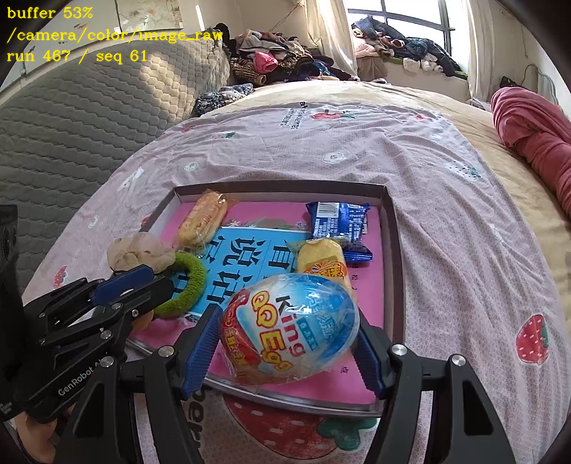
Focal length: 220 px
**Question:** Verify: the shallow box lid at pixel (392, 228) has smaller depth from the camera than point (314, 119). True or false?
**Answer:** true

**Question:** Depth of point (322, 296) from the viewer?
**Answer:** 0.088 metres

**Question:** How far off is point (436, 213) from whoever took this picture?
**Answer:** 0.222 metres

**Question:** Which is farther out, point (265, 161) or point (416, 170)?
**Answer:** point (265, 161)

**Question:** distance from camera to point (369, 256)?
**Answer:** 0.192 metres

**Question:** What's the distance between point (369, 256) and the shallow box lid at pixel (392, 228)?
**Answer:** 0.038 metres

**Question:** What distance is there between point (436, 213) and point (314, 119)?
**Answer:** 0.380 metres

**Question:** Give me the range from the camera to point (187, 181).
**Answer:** 0.360 metres

